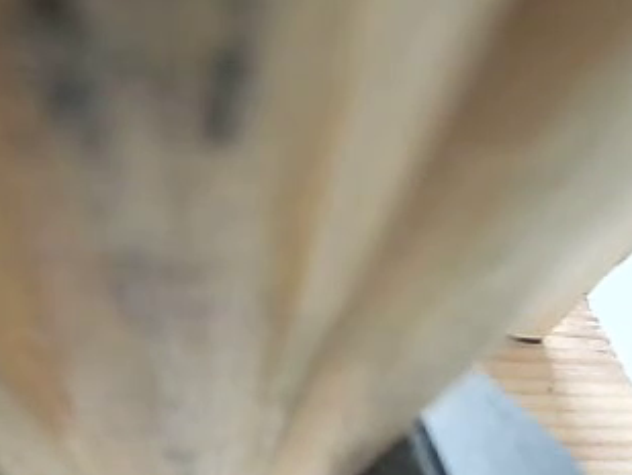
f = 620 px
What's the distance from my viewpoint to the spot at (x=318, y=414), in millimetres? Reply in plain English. The distance between the lens and the spot at (x=318, y=414) is 64 mm.
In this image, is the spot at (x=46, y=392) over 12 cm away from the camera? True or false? False.
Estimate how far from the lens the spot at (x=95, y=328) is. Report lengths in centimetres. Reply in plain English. The camera is separated from the spot at (x=95, y=328) by 4.8 cm.
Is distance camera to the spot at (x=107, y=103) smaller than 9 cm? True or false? True.
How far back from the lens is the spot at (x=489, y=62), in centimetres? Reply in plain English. Relative to the camera, the spot at (x=489, y=62) sits at a depth of 4.0 cm.
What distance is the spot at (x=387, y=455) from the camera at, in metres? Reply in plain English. In camera coordinates, the spot at (x=387, y=455) has a depth of 0.072 m.
